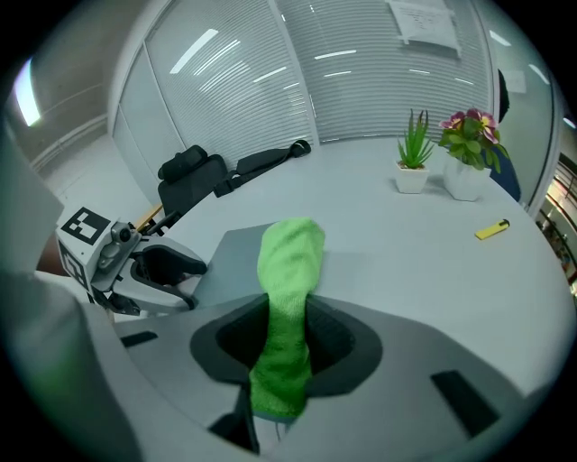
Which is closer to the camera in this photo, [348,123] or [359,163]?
[359,163]

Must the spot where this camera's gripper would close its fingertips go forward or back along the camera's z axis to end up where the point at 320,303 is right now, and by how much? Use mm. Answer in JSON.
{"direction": "back", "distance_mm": 23}

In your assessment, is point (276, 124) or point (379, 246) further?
point (276, 124)

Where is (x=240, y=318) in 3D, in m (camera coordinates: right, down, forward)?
(-0.025, 0.047, 0.062)

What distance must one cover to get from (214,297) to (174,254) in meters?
0.087

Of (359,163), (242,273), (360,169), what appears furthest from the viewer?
(359,163)

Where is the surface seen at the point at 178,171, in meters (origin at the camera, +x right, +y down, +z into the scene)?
(-0.779, -0.402, 0.768)

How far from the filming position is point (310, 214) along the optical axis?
221mm

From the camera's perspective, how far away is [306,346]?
0.282ft

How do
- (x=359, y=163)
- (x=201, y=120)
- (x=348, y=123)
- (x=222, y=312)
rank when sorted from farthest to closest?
1. (x=201, y=120)
2. (x=348, y=123)
3. (x=359, y=163)
4. (x=222, y=312)

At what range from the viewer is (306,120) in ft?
2.005

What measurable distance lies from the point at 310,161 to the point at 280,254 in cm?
45.0

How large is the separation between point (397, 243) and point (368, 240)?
3.4 cm

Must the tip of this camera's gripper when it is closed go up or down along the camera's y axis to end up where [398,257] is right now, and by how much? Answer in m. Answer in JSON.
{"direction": "up", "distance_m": 0.022}

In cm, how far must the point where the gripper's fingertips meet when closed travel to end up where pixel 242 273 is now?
6.7

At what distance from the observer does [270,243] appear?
116 mm

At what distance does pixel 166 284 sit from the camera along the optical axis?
0.180 meters

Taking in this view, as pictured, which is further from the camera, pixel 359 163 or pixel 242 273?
pixel 359 163

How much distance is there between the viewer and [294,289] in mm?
96

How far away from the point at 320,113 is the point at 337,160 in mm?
411

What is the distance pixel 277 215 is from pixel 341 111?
2.265 ft

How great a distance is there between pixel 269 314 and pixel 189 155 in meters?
1.157

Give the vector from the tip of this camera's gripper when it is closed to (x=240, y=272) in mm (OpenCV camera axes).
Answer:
(-50, 1, 48)

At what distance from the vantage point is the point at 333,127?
1.976 feet

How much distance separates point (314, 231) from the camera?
0.396ft

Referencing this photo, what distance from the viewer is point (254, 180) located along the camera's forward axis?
0.483 metres

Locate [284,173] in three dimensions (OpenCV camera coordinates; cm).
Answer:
(-1.1, -18.4, 43.7)
